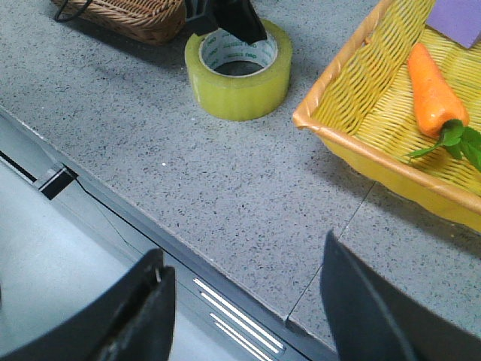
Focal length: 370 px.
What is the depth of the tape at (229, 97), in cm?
37.4
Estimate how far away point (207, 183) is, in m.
0.354
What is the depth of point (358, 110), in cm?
35.4
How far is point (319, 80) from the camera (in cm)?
31.4
